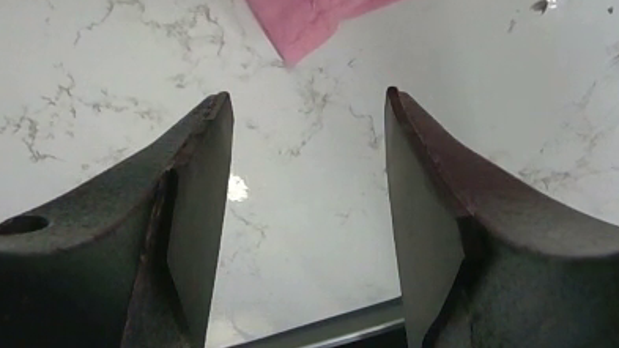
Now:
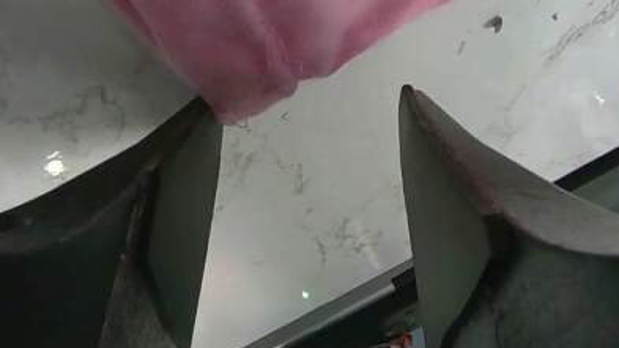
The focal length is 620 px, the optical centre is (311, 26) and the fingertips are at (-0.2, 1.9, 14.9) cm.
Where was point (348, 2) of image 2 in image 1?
out of view
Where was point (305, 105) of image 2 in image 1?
[368, 54]
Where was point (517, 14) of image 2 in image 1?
[566, 2]
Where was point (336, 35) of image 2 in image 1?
out of view
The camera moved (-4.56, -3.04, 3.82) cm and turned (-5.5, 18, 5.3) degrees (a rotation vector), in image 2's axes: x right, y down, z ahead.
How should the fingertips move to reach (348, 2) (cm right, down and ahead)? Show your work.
Same point in image 1: out of view, so can't triangulate
Estimated depth ≈ 13.6 cm
Right of the camera = (x - centre x) × depth / focal length = (348 - 311) × 13.6 / 620 = 0.8 cm
Down from the camera = (y - centre y) × depth / focal length = (2 - 26) × 13.6 / 620 = -0.5 cm
Offset = (right, down, depth) - fingertips = (0.8, -0.5, 13.6) - (-0.2, 1.9, 14.9) = (1.0, -2.4, -1.3) cm
Between the fingers? no
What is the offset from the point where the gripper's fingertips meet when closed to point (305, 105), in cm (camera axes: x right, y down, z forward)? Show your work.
Same point in image 1: (368, 54)
Lens distortion: small
With the camera's turn undone = (368, 54) rotated by (5.5, -18, -5.3) degrees = (170, -2)
Shift in x = 170 - 305 = -135 px
Pixels from centre = 170 - 311 = -141 px
Depth = (focal length × move right - pixels from centre × move ahead) / shift = (620 × (-4.56) - (-141) × 3.82) / (-135) = (-2827.2 - (-538.62)) / (-135) = -2288.58 / (-135) = 17.0 cm
Right of the camera = (x - centre x) × depth / focal length = (305 - 311) × 17.0 / 620 = -0.2 cm
Down from the camera = (y - centre y) × depth / focal length = (105 - 26) × 17.0 / 620 = 2.2 cm
Offset = (right, down, depth) - fingertips = (-0.2, 2.2, 17.0) - (-0.2, 1.9, 14.9) = (0.0, 0.3, 2.1) cm
Between the fingers? no
